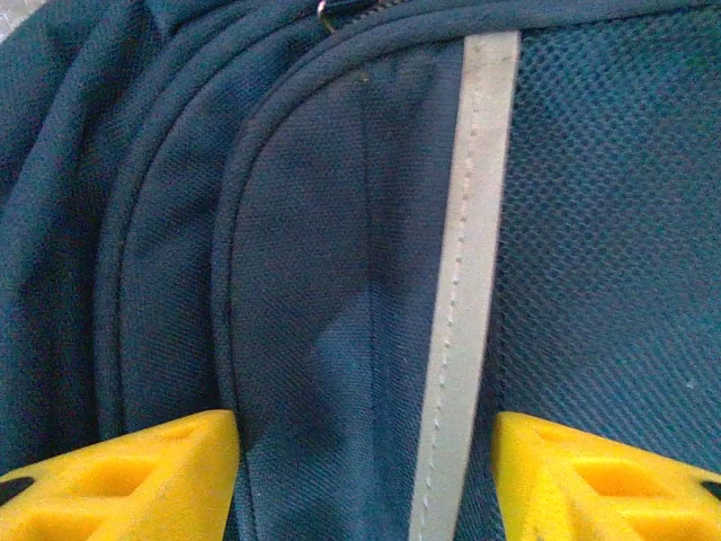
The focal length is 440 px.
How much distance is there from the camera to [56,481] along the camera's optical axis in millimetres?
63

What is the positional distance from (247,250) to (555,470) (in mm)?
69

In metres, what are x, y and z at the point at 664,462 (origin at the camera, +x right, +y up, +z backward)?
(0.047, -0.031, -0.069)

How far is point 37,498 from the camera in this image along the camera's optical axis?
0.195ft

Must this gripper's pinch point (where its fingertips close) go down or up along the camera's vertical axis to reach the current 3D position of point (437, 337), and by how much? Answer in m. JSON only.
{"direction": "up", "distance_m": 0.021}

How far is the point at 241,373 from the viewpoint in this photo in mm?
94

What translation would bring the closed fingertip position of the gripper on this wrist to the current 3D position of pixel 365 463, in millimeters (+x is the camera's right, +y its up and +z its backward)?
(0, -11, -11)

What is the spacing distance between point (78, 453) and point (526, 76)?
3.98 inches

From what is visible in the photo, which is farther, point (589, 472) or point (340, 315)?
point (340, 315)

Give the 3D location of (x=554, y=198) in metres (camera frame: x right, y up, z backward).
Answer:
(0.037, 0.013, -0.086)

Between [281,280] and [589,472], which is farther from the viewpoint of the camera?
[281,280]

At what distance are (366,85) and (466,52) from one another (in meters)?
0.020

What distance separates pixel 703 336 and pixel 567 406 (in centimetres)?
3.2

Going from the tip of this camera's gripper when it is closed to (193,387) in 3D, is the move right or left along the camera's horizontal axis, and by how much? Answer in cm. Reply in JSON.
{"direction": "left", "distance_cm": 3.8}

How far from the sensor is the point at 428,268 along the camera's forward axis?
90 millimetres

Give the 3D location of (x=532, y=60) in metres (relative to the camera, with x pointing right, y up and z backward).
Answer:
(0.031, 0.038, -0.080)

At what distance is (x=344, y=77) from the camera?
0.286 feet

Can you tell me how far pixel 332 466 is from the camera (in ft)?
0.336

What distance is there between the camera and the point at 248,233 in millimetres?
91

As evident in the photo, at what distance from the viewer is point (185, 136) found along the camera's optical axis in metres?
0.089

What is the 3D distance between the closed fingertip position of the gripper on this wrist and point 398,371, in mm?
14

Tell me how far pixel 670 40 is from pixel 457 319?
0.064 meters

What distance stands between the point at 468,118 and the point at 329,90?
2.8 centimetres

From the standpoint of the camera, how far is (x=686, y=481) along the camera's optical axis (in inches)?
2.53
